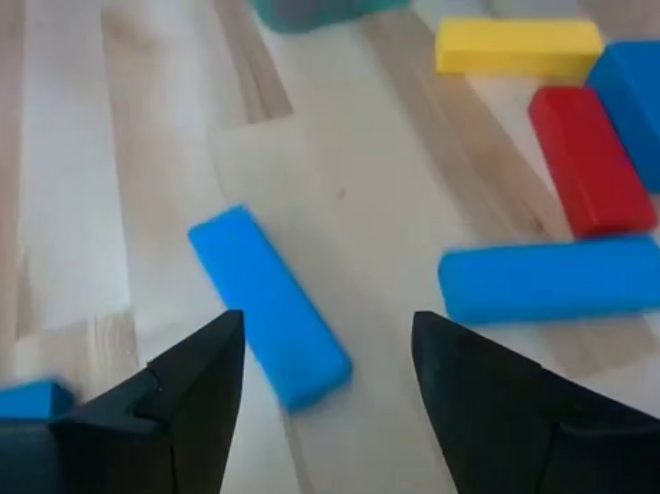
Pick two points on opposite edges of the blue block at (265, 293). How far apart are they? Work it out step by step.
Actual size: about 7.6 cm
Opposite edges: (220, 214), (324, 397)
Apparent size = sqrt((324 - 220)^2 + (397 - 214)^2) = 210 px
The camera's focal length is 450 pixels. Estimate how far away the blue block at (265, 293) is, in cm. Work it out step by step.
Depth = focal length * actual size / apparent size = 450 * 7.6 / 210 = 16.3 cm
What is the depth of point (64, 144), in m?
0.214
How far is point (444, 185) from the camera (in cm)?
19.3
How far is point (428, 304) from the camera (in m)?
0.166
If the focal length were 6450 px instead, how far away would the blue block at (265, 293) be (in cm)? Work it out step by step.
Depth = focal length * actual size / apparent size = 6450 * 7.6 / 210 = 233.4 cm
